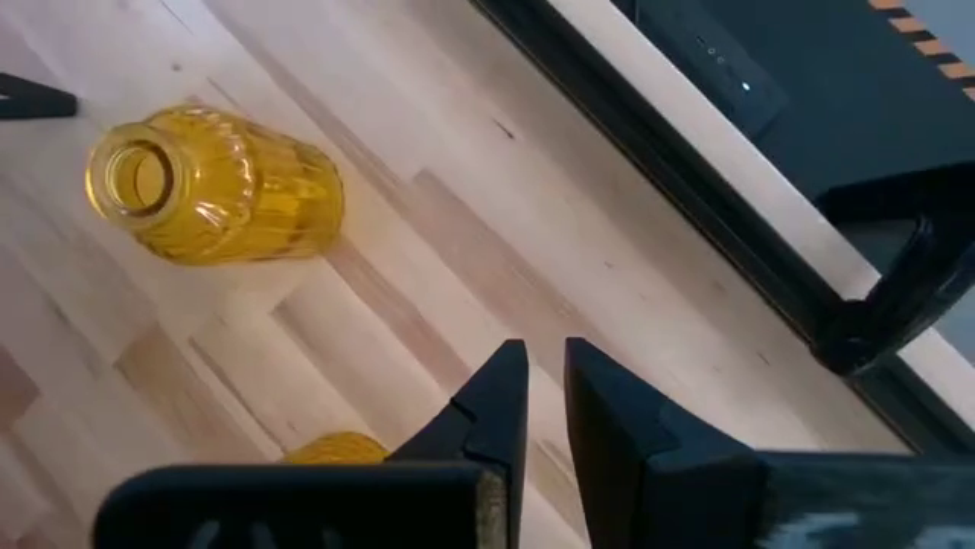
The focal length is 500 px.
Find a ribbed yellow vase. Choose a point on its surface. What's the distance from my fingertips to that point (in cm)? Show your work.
Where the fingertips would meet: pixel (546, 359), depth ≈ 10.9 cm
Ribbed yellow vase: pixel (214, 182), depth ≈ 16.7 cm
Ahead = object depth - fingertip depth = 16.7 - 10.9 = 5.8 cm
Right of the fingertips ≈ -10.7 cm
Down from the fingertips ≈ -5.0 cm
Total distance = sqrt(ahead^2 + right^2 + down^2) = sqrt(5.8^2 + (-10.7)^2 + (-5.0)^2) = 13.2 cm
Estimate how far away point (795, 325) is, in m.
0.220
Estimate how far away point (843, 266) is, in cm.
20.8
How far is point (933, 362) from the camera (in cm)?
20.5
